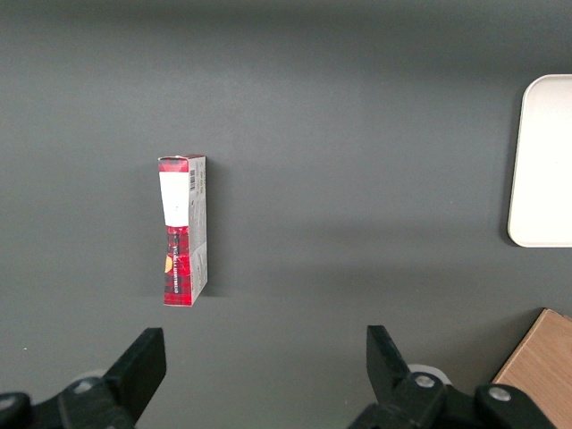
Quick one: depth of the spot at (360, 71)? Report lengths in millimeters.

512

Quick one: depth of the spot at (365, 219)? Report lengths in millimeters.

555

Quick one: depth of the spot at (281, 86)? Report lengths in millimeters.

516

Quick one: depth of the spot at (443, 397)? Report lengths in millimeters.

93

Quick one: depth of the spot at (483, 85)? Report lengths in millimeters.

518

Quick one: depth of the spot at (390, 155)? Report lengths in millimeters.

536

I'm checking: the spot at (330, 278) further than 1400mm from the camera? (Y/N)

N.

